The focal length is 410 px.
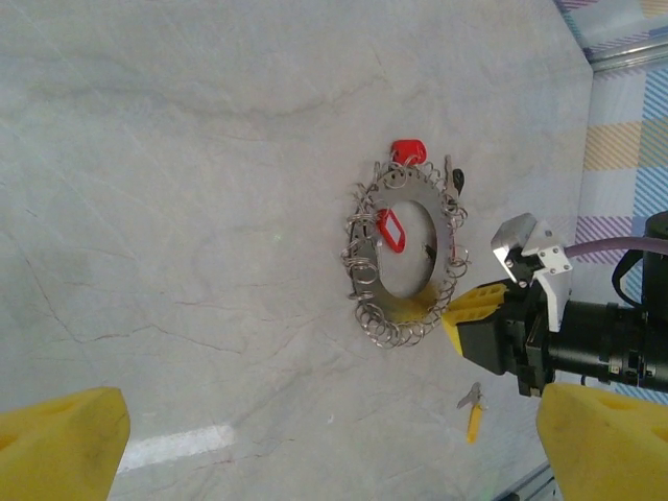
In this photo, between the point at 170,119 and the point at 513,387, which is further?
the point at 513,387

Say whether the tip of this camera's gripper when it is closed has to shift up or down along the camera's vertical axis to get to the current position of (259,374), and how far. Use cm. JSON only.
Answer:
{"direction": "down", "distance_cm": 4.3}

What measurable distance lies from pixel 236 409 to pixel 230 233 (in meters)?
0.109

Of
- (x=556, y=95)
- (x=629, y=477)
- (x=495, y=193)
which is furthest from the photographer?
(x=556, y=95)

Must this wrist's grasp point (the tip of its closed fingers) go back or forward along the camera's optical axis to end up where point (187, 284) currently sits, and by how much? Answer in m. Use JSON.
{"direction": "forward", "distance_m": 0.133}

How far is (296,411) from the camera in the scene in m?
0.288

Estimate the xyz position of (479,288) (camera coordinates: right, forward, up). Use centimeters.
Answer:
(14.0, 37.8, -3.4)

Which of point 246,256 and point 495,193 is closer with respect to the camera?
point 246,256

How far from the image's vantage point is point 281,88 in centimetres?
26.1

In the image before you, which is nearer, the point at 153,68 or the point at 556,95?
the point at 153,68

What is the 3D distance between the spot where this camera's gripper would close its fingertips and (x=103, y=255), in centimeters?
15.2

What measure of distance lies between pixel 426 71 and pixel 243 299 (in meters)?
0.269

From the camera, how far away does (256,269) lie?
25.7 cm

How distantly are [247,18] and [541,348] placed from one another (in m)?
0.289

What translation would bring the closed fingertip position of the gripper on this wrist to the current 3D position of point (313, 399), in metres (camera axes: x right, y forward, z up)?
(-0.011, 0.206, -0.072)

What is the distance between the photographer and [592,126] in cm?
78.5

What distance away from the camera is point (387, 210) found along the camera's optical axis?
0.339 m

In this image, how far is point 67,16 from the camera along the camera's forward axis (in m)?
0.178

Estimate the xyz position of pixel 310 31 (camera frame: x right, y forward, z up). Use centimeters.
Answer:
(-1.2, 27.5, 14.8)

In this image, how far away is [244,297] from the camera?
0.252 metres

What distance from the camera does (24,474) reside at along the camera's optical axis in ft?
0.210

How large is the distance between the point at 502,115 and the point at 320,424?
0.409 meters

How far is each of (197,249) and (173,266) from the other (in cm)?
1.6

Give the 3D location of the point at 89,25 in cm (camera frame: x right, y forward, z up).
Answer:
(-10.9, 18.4, 10.3)

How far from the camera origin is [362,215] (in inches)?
12.66

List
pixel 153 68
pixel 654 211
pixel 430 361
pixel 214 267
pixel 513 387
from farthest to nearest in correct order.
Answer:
pixel 654 211, pixel 513 387, pixel 430 361, pixel 214 267, pixel 153 68

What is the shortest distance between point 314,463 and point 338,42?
309mm
